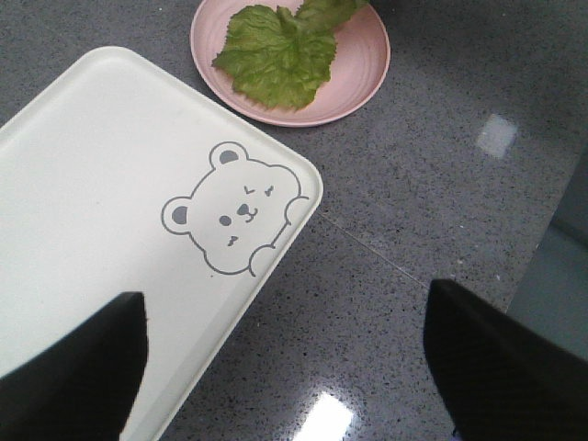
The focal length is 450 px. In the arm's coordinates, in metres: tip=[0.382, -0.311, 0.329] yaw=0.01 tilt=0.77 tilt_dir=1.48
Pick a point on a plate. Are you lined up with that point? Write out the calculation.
Plate: at (360, 64)
Spot straight below the gripper: (244, 361)
Gap right in the picture: about 0.111 m
Gap up in the picture: about 0.291 m
Picture right, in the arm's axes = (cos(yaw), sin(yaw)) = (cos(0.01), sin(0.01)) = (1.000, 0.010)
Picture up, in the arm's axes = (-sin(yaw), cos(yaw)) = (-0.010, 1.000)
Move = gap right * picture right + gap up * picture up = 0.111 * (1.000, 0.010) + 0.291 * (-0.010, 1.000) = (0.108, 0.292) m
Goal = tip + move = (0.382, -0.311) + (0.108, 0.292) = (0.490, -0.019) m
Distance to move = sqrt(0.108^2 + 0.292^2) = 0.311 m
Lined up (within 0.02 m)? 0.311 >= 0.02, so no
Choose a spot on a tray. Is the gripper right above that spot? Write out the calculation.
Tray: at (138, 187)
Spot straight below the gripper: (244, 361)
Gap right in the picture: about -0.098 m
Gap up in the picture: about 0.144 m
Picture right, in the arm's axes = (cos(yaw), sin(yaw)) = (cos(0.01), sin(0.01)) = (1.000, 0.010)
Picture up, in the arm's axes = (-sin(yaw), cos(yaw)) = (-0.010, 1.000)
Move = gap right * picture right + gap up * picture up = -0.098 * (1.000, 0.010) + 0.144 * (-0.010, 1.000) = (-0.099, 0.143) m
Goal = tip + move = (0.382, -0.311) + (-0.099, 0.143) = (0.283, -0.168) m
Distance to move = sqrt((-0.099)^2 + 0.143^2) = 0.174 m
Lined up (within 0.02 m)? 0.174 >= 0.02, so no
